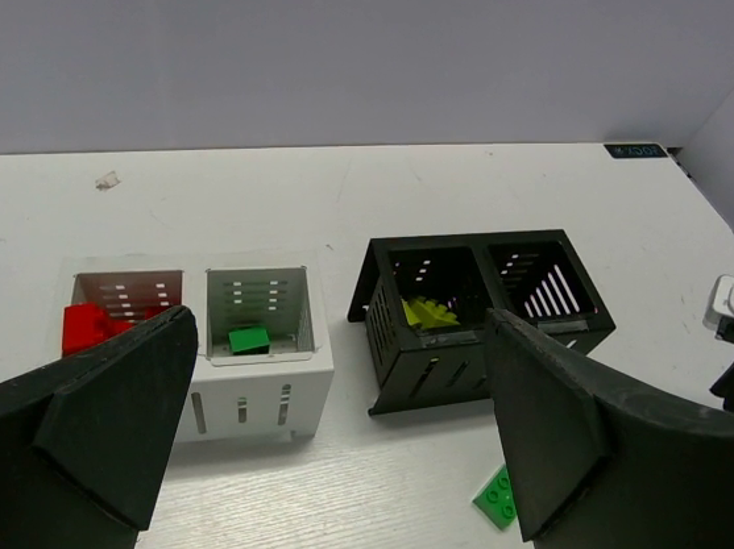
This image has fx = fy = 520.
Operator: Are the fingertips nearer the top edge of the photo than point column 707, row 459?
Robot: Yep.
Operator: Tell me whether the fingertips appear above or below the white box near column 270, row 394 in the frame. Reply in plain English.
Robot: In the frame, the fingertips are above the white box near column 270, row 394.
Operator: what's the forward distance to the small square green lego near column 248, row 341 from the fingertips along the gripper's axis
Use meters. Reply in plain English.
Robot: Still 0.142 meters.
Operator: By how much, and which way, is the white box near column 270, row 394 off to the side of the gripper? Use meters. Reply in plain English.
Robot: It comes to 0.057 meters left.
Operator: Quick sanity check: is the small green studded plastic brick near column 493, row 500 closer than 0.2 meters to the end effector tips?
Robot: nope
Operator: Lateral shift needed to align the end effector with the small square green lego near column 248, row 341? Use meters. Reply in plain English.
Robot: That's 0.087 meters left.
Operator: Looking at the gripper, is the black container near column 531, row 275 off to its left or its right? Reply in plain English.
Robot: The answer is right.
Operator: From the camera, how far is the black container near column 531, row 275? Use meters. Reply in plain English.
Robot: 0.505 meters from the camera.
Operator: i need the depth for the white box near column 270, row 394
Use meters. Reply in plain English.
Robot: About 0.372 meters.
